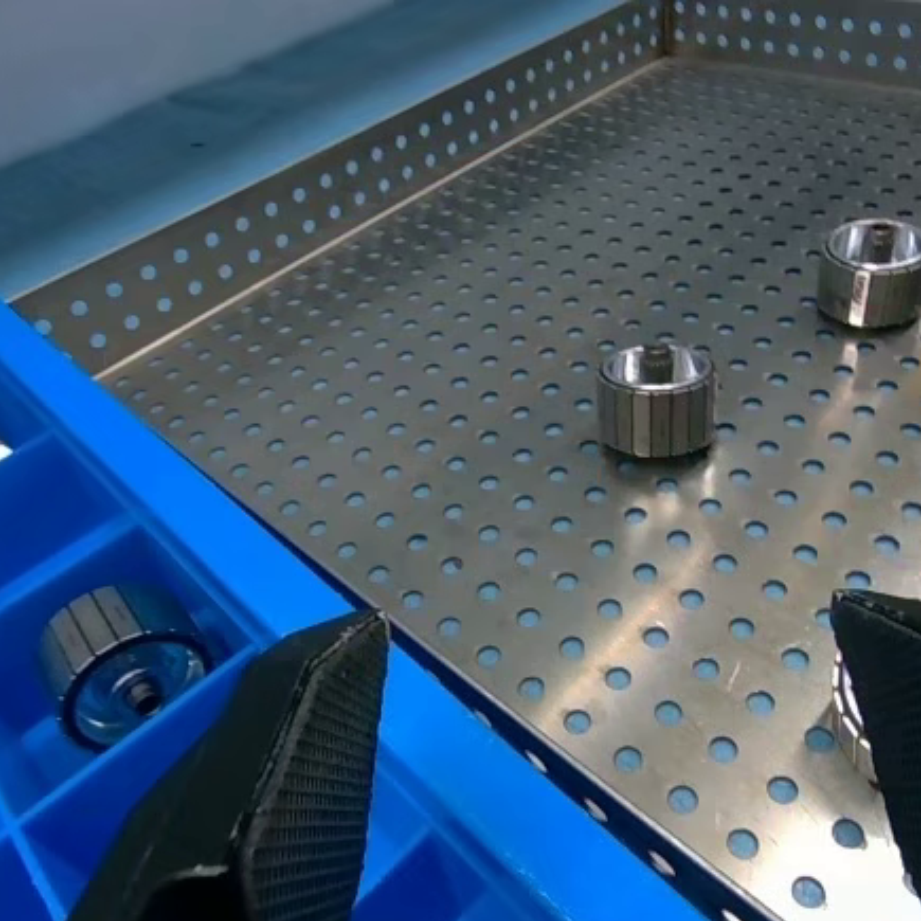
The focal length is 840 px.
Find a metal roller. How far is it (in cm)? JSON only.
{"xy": [659, 386], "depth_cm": 25.1}
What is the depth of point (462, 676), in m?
0.214
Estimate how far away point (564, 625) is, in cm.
22.7
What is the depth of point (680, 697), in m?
0.206
